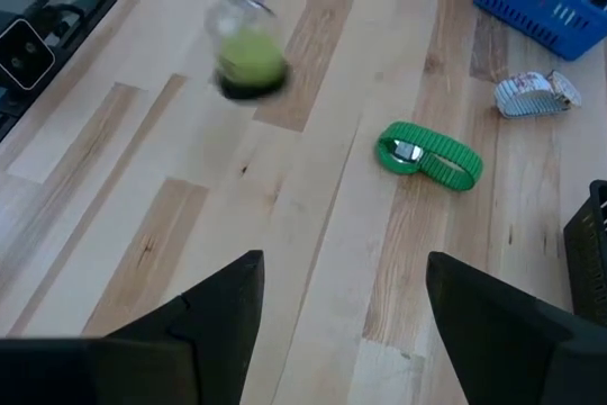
Which side edge, left or right, would the blue bin @ (570, 24) leave the frame through if it took the shortest horizontal path out?
Answer:
Right.
To tow the green watch closer to the centre of the photo, which side of it should the rope be tied to, right or left?
Answer:
Left.
To keep clear of the green watch, should the operator jog the gripper to the left or right, as seen in the camera image?
Answer:
Left.
